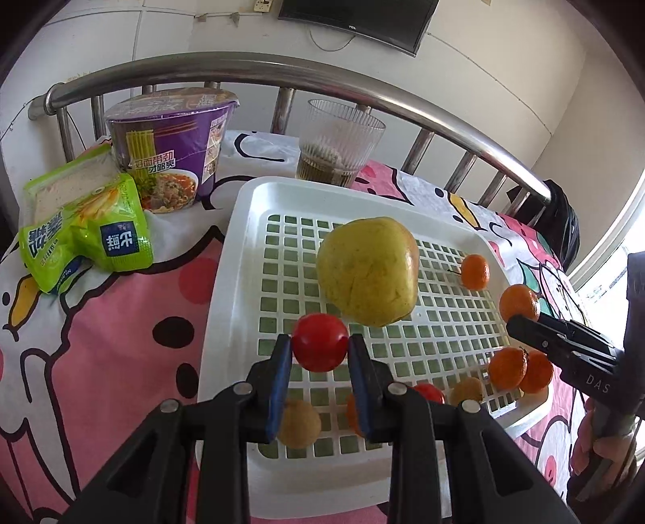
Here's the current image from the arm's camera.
Estimate the camera's range to the red tomato at <320, 337>. I need it in cm. Roughly is fine. Reply in plain English. Somewhere near 12 cm.
please estimate depth for the steel rail at <282, 76>
I need it in cm. Roughly is fine. Reply in plain English. Approximately 31 cm.
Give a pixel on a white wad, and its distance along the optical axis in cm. I can't tell, because I don't see any white wad.
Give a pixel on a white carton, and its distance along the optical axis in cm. There isn't a white carton in this view.
camera to the purple noodle cup distance pls
I need it in cm. Roughly is fine. Reply in plain English. Roughly 15 cm from the viewpoint.
